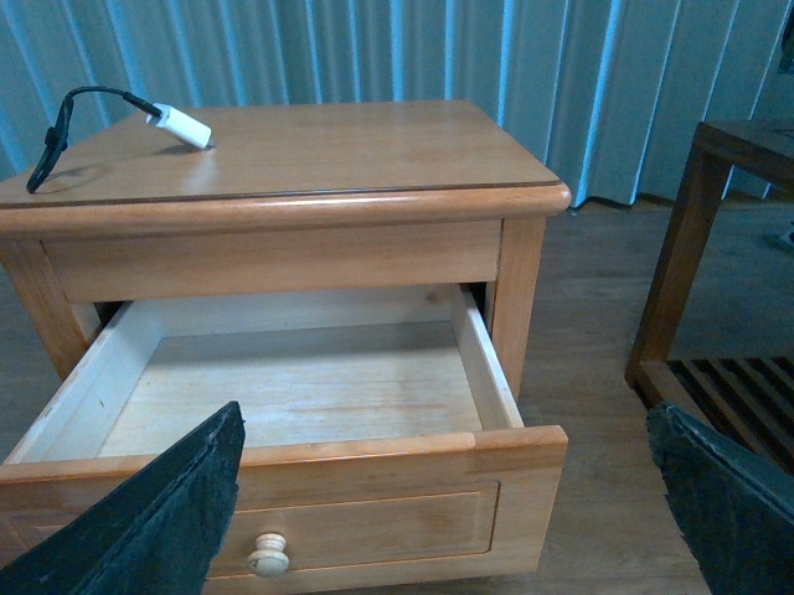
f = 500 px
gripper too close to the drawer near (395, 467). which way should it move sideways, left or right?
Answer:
right
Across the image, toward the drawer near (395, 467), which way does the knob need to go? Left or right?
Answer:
right
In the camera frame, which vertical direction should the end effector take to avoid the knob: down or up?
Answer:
up
